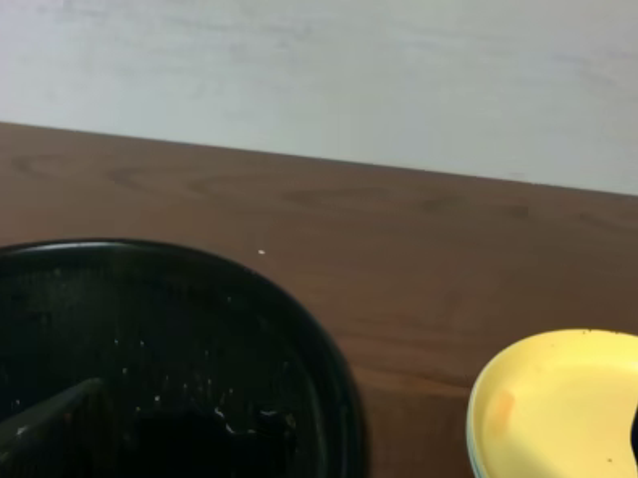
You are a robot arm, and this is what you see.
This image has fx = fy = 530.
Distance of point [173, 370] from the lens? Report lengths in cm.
33.0
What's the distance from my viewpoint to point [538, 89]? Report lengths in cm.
53.8
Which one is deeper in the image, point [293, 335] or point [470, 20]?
point [470, 20]
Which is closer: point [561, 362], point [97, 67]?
point [561, 362]
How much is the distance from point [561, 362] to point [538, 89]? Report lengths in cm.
33.6
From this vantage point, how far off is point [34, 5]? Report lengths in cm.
60.2
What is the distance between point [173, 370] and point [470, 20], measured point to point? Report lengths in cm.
43.0
